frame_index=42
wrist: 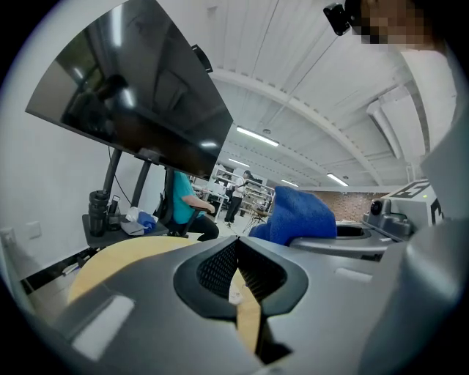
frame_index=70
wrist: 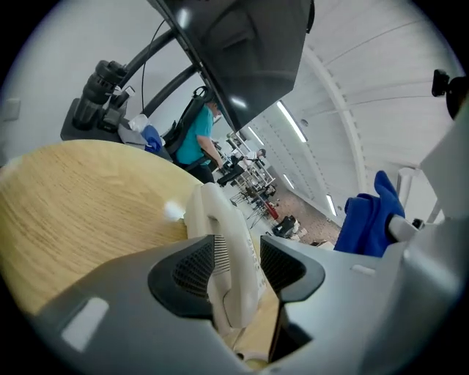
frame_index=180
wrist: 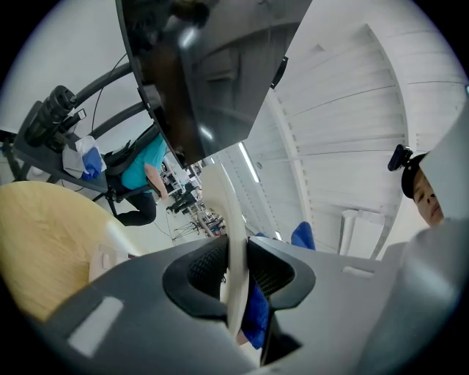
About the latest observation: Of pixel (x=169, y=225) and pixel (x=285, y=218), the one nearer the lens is pixel (x=169, y=225).
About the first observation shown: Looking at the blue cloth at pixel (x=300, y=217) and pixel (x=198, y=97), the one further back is pixel (x=198, y=97).
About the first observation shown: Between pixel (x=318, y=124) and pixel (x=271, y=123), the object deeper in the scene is pixel (x=271, y=123).
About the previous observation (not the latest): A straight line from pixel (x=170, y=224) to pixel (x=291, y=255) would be 0.6 feet long.
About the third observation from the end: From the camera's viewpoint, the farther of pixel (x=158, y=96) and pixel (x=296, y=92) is pixel (x=296, y=92).
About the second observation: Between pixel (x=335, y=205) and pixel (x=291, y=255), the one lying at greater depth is pixel (x=335, y=205).
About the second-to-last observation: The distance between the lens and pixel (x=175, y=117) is 3.4 feet.
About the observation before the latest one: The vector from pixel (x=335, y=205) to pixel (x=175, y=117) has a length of 16.6 feet.
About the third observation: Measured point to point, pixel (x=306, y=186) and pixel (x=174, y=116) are 8.3 feet apart.
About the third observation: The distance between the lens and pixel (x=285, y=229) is 12.5 feet.
